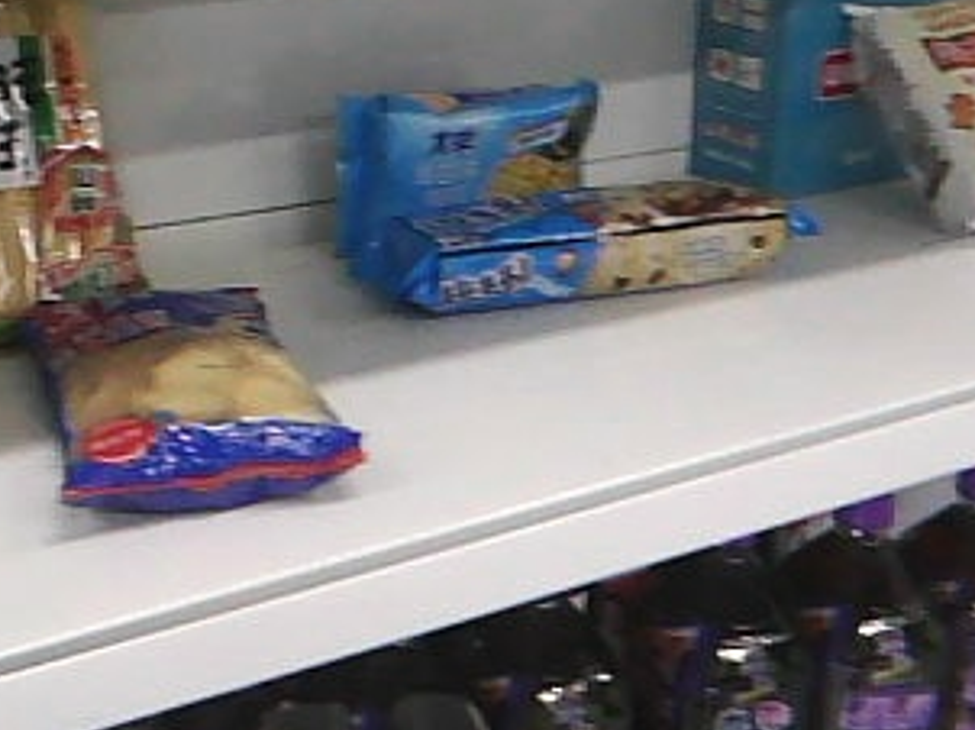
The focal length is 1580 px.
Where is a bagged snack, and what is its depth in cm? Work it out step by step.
Pixel: (185, 411)
Opposite edges: (57, 412), (311, 387)
Span in pixels = sqrt((311 - 57)^2 + (412 - 387)^2) = 255 px
Real span ≈ 10.5 cm
Depth = focal length * real span / span in pixels = 1580 * 10.5 / 255 = 65.1 cm
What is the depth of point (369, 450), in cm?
66.4
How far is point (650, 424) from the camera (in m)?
0.680
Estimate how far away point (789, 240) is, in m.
0.908
